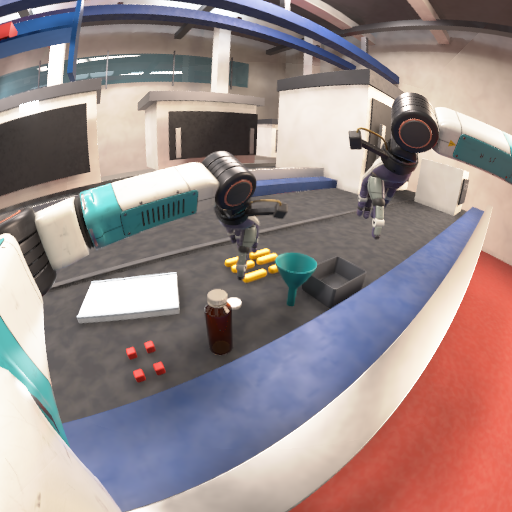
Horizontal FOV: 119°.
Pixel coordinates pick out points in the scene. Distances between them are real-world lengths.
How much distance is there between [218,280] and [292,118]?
2092mm

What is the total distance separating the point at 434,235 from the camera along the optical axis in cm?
110.6

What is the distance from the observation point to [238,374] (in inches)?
13.03

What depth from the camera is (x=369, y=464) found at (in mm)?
789

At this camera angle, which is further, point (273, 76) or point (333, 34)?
point (273, 76)

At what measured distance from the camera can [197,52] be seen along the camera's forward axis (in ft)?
14.150

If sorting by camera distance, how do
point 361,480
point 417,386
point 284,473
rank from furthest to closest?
point 417,386, point 361,480, point 284,473

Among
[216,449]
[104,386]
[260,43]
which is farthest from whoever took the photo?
[260,43]

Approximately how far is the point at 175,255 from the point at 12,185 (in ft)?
7.416

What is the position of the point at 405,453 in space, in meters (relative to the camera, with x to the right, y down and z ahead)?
(0.756, 0.999, 0.797)

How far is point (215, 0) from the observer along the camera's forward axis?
1470 mm

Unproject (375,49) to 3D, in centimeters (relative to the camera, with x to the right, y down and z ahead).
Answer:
(258.0, -445.8, 354.9)

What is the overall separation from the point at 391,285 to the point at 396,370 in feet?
1.173

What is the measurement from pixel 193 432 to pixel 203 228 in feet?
2.818

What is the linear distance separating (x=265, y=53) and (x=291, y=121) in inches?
205.99

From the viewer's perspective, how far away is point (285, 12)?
1.838 metres

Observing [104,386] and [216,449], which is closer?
[216,449]

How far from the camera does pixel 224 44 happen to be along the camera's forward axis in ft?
11.823

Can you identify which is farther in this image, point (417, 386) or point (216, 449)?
point (417, 386)

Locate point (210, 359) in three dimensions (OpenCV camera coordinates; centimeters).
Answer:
(-8.6, 19.6, 43.3)

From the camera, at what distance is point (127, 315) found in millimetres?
502

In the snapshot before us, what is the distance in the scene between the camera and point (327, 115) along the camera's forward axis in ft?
5.960

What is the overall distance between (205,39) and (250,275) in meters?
6.458
